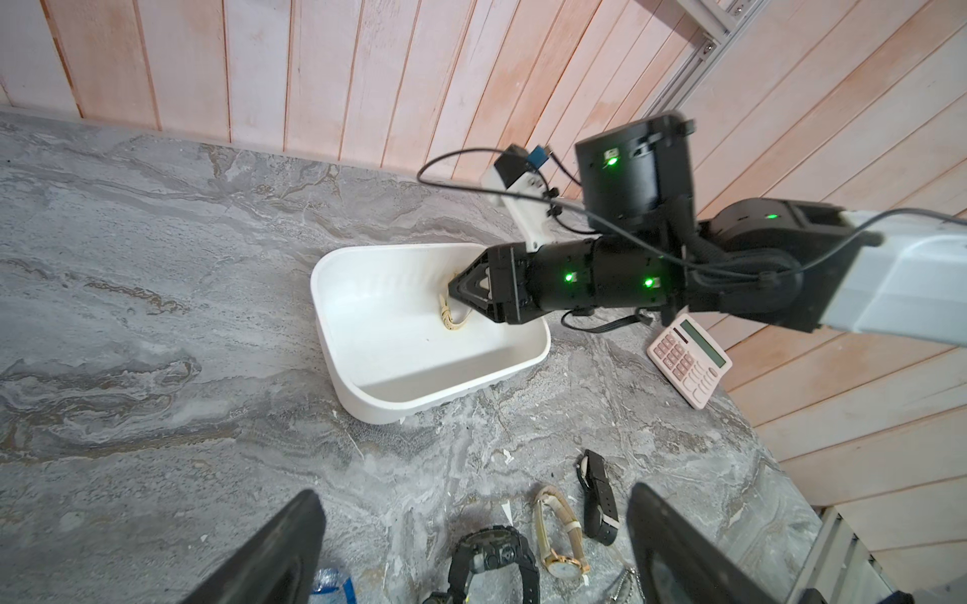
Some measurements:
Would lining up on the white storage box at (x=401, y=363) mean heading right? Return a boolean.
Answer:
False
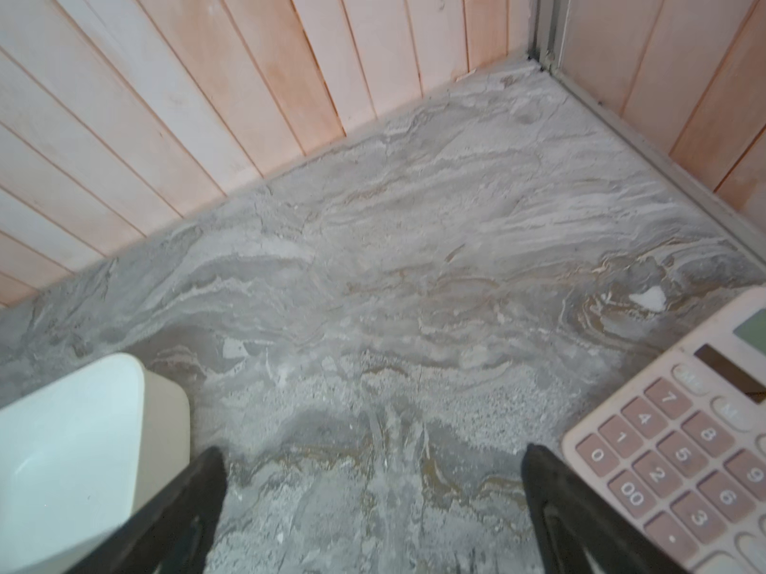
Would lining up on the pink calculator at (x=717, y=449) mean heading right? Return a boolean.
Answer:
True
